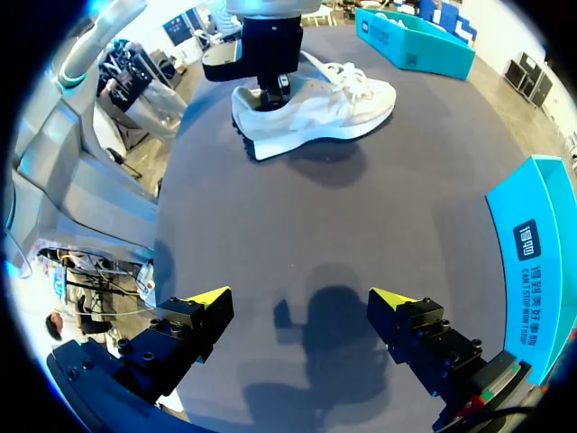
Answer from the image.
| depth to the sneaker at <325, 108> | 23.6 cm |
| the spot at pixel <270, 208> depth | 27.8 cm |
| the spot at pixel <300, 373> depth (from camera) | 20.0 cm |
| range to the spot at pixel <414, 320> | 6.4 cm |
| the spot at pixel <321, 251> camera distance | 24.8 cm |
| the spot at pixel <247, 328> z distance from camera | 23.1 cm |
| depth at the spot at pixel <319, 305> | 22.7 cm |
